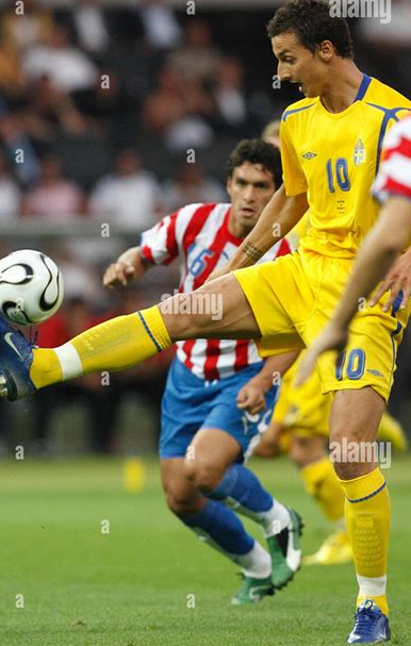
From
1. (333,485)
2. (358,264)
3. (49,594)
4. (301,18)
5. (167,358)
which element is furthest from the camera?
(167,358)

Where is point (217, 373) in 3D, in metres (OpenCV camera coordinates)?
(0.07, 0.28, 8.49)

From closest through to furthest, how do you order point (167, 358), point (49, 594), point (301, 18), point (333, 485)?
point (301, 18)
point (49, 594)
point (333, 485)
point (167, 358)

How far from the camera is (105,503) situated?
1373 centimetres

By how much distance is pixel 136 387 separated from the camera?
706 inches

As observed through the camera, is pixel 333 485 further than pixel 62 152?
No

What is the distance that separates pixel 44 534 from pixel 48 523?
0.88 m

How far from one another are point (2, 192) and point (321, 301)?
12622 mm

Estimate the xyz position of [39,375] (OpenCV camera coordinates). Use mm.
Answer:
(-694, 219, 6270)

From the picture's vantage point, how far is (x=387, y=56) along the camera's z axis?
2078 cm

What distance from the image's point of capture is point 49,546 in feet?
35.2

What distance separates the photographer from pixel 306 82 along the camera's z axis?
21.6ft

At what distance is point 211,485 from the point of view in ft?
25.9

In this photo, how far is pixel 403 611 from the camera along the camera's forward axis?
24.1 ft

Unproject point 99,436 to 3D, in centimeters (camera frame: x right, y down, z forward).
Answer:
(-128, 138, 1814)

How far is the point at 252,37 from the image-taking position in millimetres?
21953

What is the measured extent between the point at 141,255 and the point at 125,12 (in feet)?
43.8

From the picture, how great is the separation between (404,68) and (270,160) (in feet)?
41.6

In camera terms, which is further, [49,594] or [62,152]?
[62,152]

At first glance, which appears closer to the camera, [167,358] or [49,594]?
[49,594]

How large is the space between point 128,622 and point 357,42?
1544 centimetres

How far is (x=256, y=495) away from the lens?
8.33 metres

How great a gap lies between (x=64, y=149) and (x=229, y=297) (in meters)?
13.1
